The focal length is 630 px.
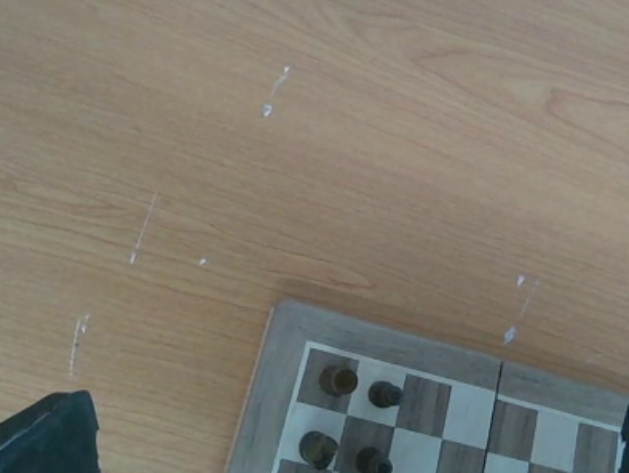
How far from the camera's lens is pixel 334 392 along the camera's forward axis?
1.149 ft

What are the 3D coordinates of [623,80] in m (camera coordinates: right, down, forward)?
(0.244, -0.123, 0.471)

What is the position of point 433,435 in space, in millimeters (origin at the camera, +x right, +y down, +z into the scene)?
(69, 115, 364)

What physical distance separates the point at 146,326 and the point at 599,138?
1.141ft

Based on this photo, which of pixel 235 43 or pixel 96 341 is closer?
pixel 96 341

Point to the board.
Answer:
(490, 461)

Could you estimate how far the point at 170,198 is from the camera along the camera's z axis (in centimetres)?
38.5

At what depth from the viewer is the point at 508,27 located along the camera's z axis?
459 millimetres

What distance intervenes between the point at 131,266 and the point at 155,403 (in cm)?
7.9

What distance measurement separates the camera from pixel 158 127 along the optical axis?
392 mm

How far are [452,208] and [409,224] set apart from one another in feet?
0.111

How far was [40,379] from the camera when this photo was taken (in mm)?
352

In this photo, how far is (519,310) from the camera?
41.6cm

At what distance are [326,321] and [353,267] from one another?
1.92 inches

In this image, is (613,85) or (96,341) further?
(613,85)

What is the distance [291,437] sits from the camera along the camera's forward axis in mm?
350

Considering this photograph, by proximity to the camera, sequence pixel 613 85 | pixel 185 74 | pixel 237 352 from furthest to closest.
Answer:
pixel 613 85 > pixel 185 74 > pixel 237 352

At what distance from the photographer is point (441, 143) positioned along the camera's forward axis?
0.429 metres
